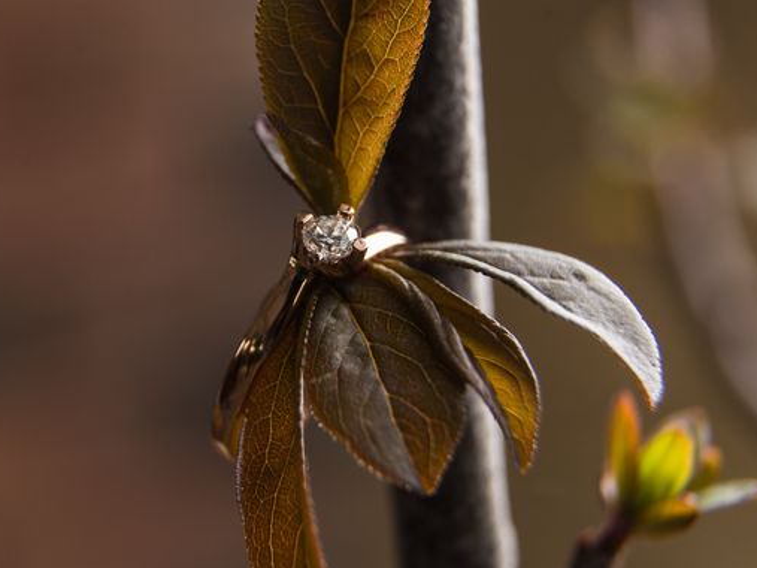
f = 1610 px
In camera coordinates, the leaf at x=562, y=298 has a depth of five inches.
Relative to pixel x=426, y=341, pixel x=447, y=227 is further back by one inch.
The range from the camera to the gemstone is five inches.
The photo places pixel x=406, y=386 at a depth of five inches.
